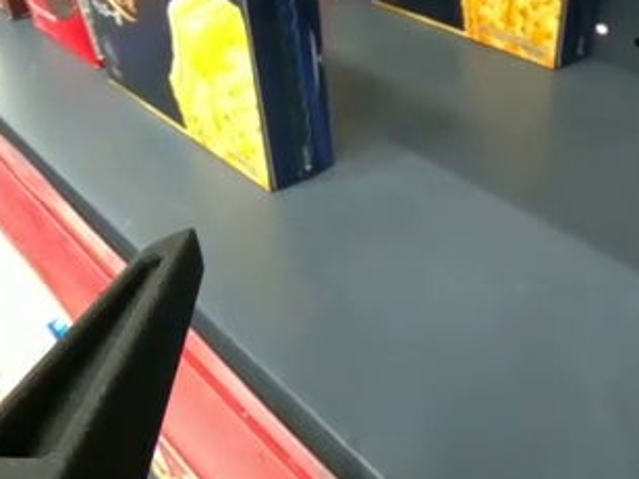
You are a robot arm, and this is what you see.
What's the distance to the spot at pixel (413, 397) from the camera position (inches)? Reply in plain English.
The spot at pixel (413, 397) appears at a camera distance of 8.2 inches.
Say the depth of the spot at pixel (451, 247). [inches] Reply in plain English.
The spot at pixel (451, 247) appears at a camera distance of 10.3 inches.
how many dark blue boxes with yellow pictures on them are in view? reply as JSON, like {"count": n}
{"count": 2}
Quick one: depth of the grey shelf board @ (546, 359) (inches)? Reply in plain English.
The camera is separated from the grey shelf board @ (546, 359) by 8.5 inches.
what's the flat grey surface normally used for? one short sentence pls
It's a shelf, used for holding and displaying products.
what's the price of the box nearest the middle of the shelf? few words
Can't tell from the photo.
Give the depth of the spot at pixel (509, 34) relative to the camera. [inches] Reply in plain English.
The distance from the camera to the spot at pixel (509, 34) comes out to 15.4 inches.
